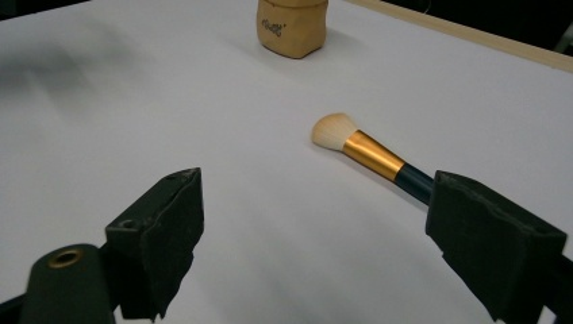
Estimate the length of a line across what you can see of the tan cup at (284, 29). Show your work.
Actual size ≈ 7.9 cm
Edges: (257, 29), (325, 29)
Apparent size = 325 − 257 = 68 px
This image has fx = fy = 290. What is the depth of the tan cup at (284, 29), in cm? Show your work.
Depth = focal length × actual size ÷ apparent size = 290 × 7.9 ÷ 68 = 33.7 cm
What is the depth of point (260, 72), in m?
0.33
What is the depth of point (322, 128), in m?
0.24
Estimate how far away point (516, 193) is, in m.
0.21
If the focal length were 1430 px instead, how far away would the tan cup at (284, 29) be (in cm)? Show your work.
Depth = focal length × actual size ÷ apparent size = 1430 × 7.9 ÷ 68 = 166.1 cm
